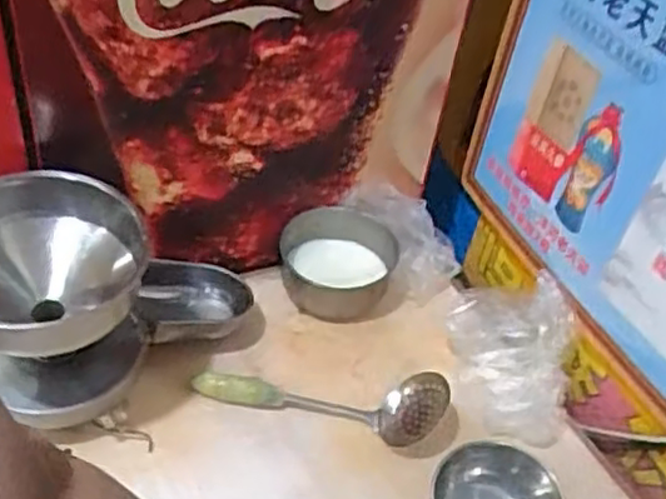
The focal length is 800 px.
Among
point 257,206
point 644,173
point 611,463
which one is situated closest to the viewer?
point 644,173

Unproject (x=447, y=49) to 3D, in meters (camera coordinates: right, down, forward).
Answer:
(0.149, -0.265, 1.128)

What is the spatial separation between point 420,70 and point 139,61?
0.39 meters

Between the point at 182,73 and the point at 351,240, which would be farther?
the point at 351,240

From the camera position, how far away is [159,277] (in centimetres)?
115.3

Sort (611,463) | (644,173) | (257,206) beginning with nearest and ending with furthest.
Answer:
1. (644,173)
2. (611,463)
3. (257,206)

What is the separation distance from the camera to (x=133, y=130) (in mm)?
1048

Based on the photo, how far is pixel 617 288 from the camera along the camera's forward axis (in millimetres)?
1057

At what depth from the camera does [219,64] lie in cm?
103.0

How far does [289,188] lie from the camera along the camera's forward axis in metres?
1.23

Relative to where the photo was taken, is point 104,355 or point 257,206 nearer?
point 104,355

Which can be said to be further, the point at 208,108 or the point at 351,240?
the point at 351,240

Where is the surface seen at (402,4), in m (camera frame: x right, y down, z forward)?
(0.084, -0.309, 1.068)

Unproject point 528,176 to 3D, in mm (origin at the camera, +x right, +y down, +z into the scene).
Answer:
(269, -99, 1179)

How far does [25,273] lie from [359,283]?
473 millimetres

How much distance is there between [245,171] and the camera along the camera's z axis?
1.15 meters

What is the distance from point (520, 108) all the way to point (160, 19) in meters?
0.51

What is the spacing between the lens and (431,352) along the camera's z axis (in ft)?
3.82

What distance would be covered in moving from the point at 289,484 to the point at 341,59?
556 millimetres

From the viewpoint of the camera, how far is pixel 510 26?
4.068ft

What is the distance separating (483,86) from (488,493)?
652 mm

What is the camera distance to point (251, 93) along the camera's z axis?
1066mm

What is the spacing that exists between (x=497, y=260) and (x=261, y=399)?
0.48m
